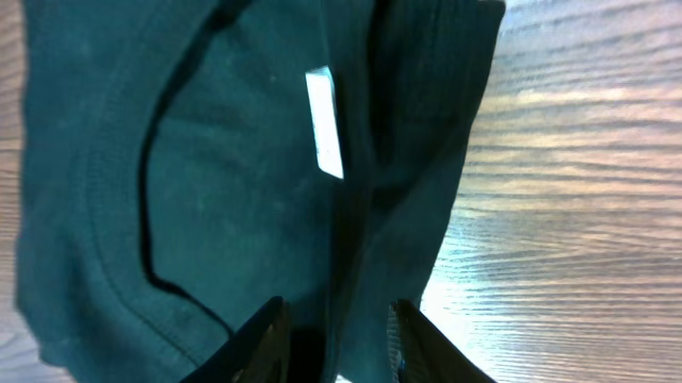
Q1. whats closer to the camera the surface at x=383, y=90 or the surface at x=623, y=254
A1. That would be the surface at x=383, y=90.

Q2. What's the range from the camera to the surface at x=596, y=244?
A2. It's roughly 152 mm from the lens.

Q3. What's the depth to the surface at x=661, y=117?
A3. Roughly 131 mm.

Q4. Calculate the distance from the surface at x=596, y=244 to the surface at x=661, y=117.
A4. About 57 mm.

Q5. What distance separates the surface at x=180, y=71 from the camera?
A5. About 141 mm from the camera.

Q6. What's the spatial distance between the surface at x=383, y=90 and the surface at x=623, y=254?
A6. I get 130 mm.

